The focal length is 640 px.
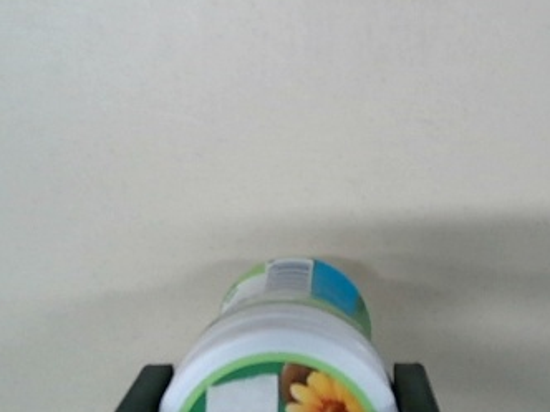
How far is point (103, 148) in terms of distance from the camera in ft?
0.800

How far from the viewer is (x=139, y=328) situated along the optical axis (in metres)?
0.251

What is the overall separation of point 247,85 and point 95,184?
2.70 inches

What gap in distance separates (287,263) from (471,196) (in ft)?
0.254

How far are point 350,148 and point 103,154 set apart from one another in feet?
0.303

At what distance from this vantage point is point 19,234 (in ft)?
0.823

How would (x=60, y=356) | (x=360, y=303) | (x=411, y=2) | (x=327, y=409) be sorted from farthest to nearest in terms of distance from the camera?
(x=60, y=356) > (x=411, y=2) > (x=360, y=303) > (x=327, y=409)

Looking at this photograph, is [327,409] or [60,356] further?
[60,356]

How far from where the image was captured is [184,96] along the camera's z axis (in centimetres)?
23.9

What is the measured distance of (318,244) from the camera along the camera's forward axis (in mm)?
241

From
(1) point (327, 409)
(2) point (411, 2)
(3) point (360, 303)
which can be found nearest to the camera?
(1) point (327, 409)

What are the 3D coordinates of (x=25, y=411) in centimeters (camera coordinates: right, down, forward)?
(-9.6, 7.9, 25.9)

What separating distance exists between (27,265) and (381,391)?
0.541ft

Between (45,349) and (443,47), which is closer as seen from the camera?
(443,47)

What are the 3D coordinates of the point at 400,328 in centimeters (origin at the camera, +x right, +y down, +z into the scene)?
(4.8, 4.6, 24.3)

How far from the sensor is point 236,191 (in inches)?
9.51

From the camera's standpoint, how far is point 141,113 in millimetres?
241

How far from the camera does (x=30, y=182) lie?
9.76 inches

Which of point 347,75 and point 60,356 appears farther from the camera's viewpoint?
point 60,356

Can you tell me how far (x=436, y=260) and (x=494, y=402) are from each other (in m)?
0.060

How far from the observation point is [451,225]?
0.775 ft

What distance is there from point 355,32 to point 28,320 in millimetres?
165

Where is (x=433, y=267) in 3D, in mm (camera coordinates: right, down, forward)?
(60, 23, 239)
